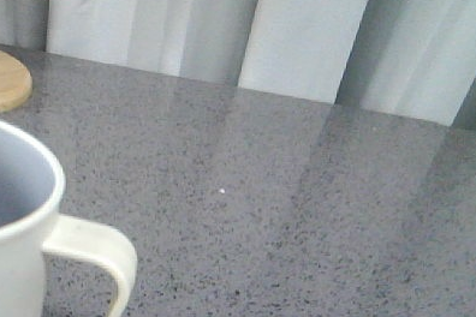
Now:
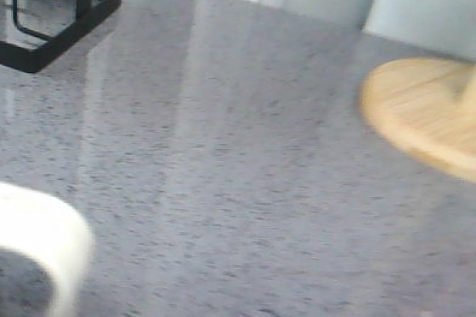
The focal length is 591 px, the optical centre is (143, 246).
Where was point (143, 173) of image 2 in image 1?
out of view
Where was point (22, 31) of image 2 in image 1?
out of view
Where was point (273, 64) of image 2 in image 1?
out of view
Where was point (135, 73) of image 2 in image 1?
out of view
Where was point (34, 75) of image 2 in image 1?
out of view
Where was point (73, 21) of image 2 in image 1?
out of view
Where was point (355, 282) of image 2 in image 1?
out of view
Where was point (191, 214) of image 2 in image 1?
out of view
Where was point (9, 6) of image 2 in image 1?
out of view
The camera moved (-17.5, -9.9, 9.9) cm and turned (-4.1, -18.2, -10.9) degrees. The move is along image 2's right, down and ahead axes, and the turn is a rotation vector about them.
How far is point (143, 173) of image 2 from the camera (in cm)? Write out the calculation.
In image 1: out of view, so can't triangulate
Estimated depth ≈ 28.8 cm
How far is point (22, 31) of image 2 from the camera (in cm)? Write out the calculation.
In image 1: out of view, so can't triangulate
Estimated depth ≈ 36.8 cm
